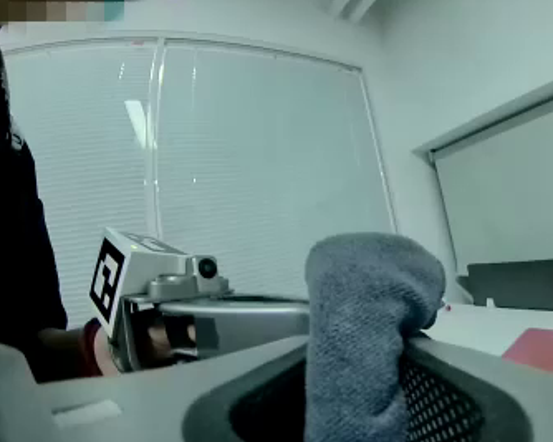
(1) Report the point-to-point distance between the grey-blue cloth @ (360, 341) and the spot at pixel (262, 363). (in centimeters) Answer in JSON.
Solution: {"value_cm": 3.4}
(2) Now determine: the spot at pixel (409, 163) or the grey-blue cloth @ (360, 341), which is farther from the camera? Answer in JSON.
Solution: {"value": "spot at pixel (409, 163)"}
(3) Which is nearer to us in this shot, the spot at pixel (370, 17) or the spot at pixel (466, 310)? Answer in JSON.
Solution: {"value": "spot at pixel (466, 310)"}
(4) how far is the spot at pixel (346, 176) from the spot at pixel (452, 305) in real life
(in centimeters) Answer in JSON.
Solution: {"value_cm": 97.8}
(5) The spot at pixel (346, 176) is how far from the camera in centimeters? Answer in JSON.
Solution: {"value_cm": 128.7}
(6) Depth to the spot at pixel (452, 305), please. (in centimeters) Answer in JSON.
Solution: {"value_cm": 114.8}
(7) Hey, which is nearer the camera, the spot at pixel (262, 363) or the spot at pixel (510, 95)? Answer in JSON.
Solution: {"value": "spot at pixel (262, 363)"}
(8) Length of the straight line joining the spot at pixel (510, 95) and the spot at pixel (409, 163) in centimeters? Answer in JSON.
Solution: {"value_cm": 74.3}
